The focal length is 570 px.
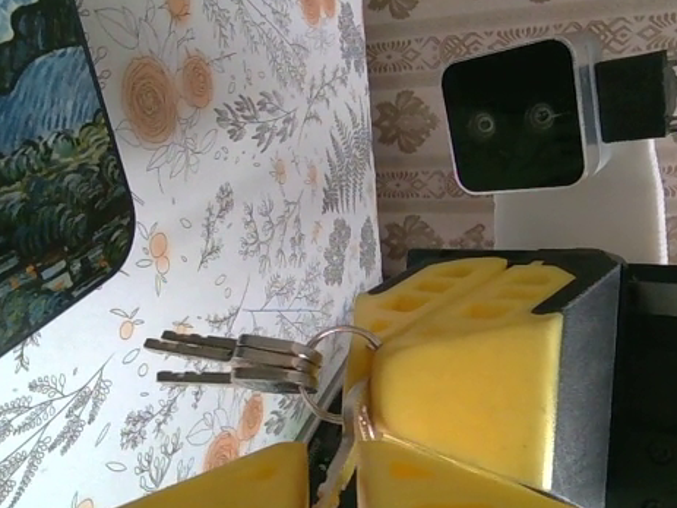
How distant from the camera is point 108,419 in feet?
0.773

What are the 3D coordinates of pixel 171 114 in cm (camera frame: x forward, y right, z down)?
(27.0, -8.0, -6.6)

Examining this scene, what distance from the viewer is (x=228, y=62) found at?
318 millimetres

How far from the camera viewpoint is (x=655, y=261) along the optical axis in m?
0.167

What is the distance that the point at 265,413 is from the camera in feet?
1.227

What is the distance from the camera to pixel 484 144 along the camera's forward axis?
0.174 meters

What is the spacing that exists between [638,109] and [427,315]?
88mm

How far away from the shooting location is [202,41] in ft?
0.960

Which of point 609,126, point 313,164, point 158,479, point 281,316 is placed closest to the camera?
point 609,126

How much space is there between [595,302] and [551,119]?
0.195 ft

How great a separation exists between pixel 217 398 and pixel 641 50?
1.607 ft

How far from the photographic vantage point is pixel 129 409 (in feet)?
0.812

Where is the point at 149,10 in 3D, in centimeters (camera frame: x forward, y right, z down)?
(25.3, -8.5, -10.9)

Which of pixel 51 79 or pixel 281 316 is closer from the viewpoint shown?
pixel 51 79

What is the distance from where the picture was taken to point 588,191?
0.173 m

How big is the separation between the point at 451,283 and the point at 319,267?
1.053 ft

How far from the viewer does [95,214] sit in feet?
0.397

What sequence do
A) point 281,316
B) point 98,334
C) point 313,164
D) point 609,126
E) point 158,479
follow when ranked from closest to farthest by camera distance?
1. point 609,126
2. point 98,334
3. point 158,479
4. point 281,316
5. point 313,164

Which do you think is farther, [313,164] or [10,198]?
[313,164]

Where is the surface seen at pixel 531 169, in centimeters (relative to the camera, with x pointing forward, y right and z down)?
(16.8, 5.6, -2.5)

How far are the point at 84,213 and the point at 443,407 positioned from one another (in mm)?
83

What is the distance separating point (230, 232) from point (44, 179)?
21.7 centimetres

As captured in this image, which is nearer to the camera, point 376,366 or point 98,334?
point 376,366
